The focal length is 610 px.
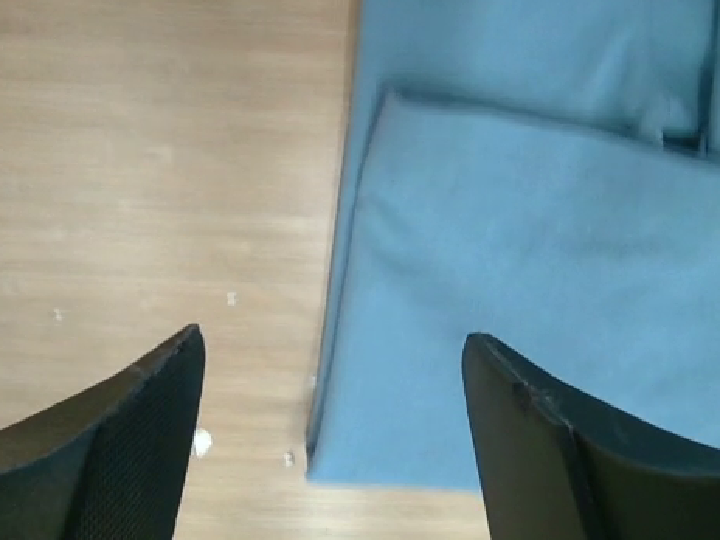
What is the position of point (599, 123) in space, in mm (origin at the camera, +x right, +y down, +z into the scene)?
(97, -59, 245)

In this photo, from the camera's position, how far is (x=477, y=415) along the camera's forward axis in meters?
0.13

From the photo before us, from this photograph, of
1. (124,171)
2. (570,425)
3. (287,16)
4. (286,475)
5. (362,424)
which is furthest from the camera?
(286,475)

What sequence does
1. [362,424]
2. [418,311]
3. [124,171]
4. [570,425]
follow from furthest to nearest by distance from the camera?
[362,424] → [418,311] → [124,171] → [570,425]

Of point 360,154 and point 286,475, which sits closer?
point 360,154

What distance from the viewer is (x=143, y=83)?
23.3cm

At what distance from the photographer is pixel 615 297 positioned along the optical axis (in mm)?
282

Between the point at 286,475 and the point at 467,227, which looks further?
the point at 286,475

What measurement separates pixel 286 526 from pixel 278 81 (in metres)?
0.25

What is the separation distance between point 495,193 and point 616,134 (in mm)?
53

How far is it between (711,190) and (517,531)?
0.688ft

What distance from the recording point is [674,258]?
27.4 centimetres

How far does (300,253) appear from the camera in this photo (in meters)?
0.27

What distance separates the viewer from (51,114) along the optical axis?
237mm

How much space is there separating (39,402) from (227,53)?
20.0 cm

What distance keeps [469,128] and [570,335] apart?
11.3cm

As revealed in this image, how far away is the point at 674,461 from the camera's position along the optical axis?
67mm

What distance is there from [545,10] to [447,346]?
0.15 metres

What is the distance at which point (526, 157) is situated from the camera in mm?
251

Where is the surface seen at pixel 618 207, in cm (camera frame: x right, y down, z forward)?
(11.1, -2.7, 26.2)

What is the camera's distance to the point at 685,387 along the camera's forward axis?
0.30 metres

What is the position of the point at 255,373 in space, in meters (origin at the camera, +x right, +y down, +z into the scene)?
(-0.052, 0.051, 0.300)

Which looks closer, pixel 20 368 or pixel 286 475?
pixel 20 368
